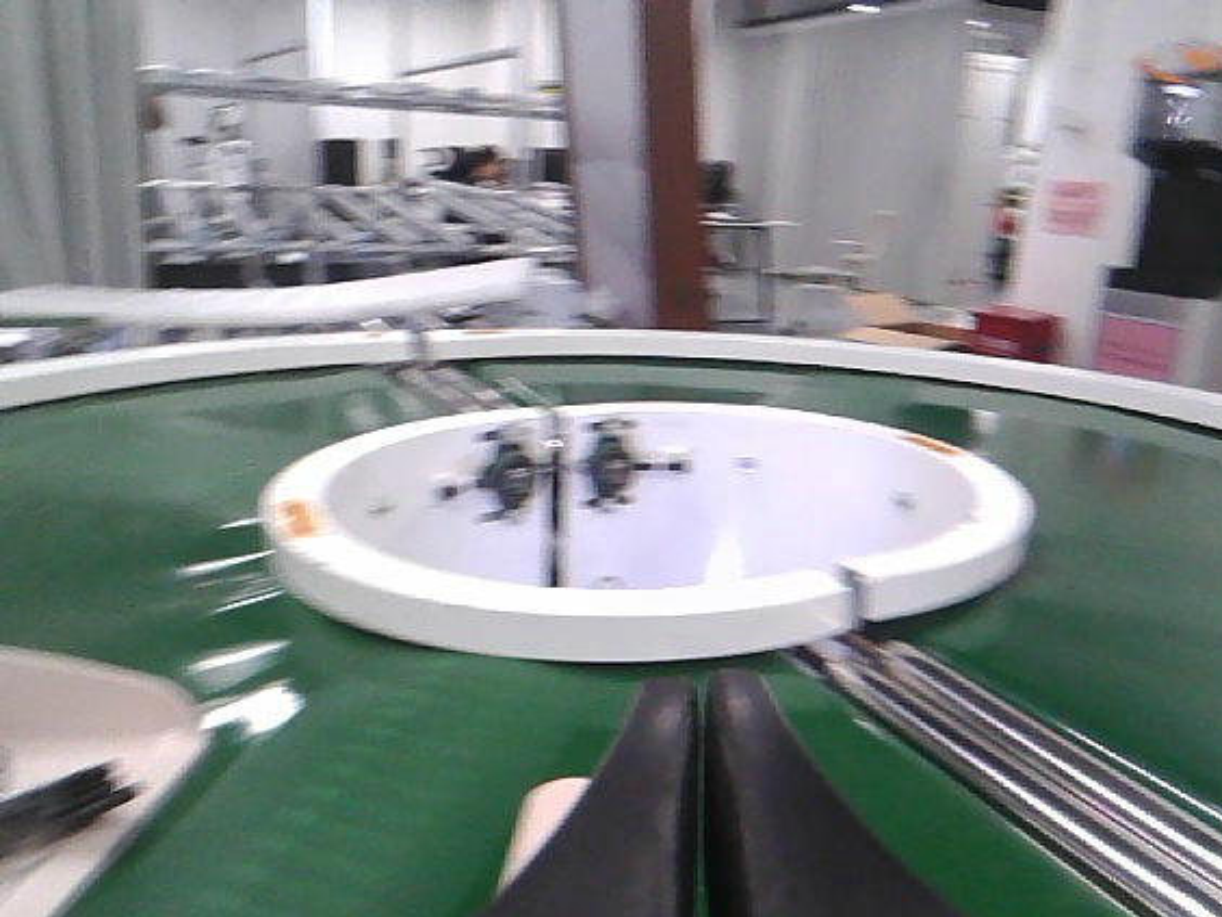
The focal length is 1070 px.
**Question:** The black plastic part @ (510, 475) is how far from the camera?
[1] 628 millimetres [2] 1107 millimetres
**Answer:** [2]

